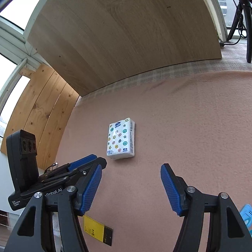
Q: Is the surface at column 102, row 231 at less than 3 inches from the camera? Return a boolean.
A: False
Q: Say how far the surface at column 128, row 220 is from the tissue pack at column 121, row 143. Tell me briefly.
A: ~5.8 inches
Q: quick q: the surface at column 230, row 122 farther from cam than the tissue pack at column 121, row 143? Return a boolean.
A: False
Q: So how far away from us is the surface at column 128, row 220 in this picture? Tell me briefly.
A: Roughly 6.5 inches from the viewpoint.
